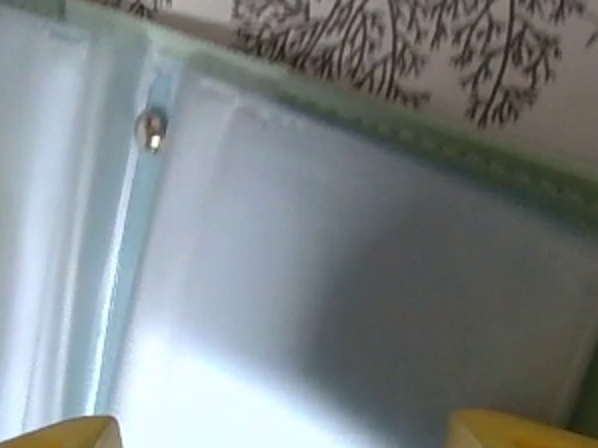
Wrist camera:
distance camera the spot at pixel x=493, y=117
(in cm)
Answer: roughly 9.6 cm
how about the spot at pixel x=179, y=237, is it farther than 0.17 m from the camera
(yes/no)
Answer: no
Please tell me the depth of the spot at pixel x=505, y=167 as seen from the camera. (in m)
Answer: roughly 0.096 m
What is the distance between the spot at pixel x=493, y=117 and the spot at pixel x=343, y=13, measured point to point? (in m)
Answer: roughly 0.024 m
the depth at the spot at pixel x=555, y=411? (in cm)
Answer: roughly 9.8 cm
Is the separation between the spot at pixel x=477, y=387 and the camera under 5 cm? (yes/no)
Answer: no
